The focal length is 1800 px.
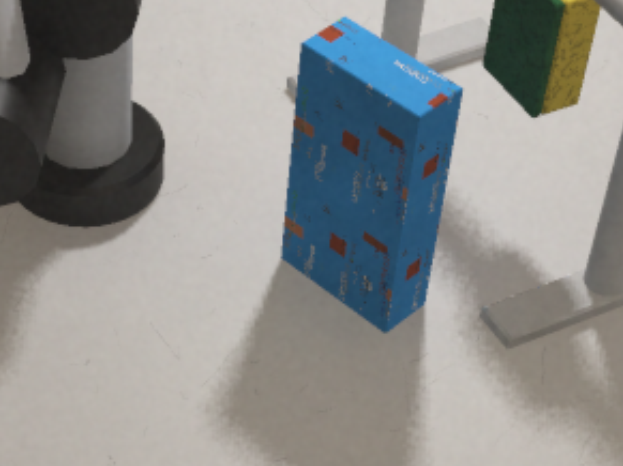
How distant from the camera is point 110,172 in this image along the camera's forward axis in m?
1.15

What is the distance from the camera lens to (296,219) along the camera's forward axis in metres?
1.12

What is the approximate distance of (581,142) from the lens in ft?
4.11

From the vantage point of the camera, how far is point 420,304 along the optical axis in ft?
3.70

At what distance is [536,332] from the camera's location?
1.11 metres

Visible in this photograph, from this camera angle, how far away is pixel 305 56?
40.61 inches

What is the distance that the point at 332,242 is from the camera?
3.619ft

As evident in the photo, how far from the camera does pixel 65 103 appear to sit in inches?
43.62
